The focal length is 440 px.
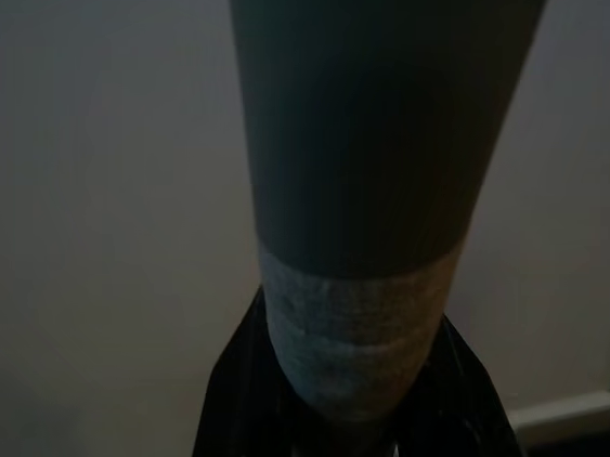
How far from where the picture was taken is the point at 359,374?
2.30 inches

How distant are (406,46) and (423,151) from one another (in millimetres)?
11

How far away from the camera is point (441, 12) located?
0.043 meters

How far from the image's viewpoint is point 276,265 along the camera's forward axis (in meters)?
0.057

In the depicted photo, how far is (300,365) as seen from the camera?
6.1 centimetres

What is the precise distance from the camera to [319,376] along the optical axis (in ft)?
0.198

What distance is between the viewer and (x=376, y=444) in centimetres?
7.0

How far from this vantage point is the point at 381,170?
1.98 inches

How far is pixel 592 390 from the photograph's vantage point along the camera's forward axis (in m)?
0.550

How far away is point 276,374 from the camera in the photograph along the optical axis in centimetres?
6.4

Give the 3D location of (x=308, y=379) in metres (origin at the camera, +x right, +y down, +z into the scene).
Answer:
(0.001, 0.021, 0.062)

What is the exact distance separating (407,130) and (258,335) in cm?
3.9

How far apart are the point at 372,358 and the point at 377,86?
0.034m

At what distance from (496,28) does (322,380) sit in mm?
47

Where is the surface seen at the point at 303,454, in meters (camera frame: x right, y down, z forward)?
(0.000, 0.038, 0.073)

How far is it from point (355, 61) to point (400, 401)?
0.050 metres

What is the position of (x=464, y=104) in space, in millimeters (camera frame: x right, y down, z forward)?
(17, -13, 48)
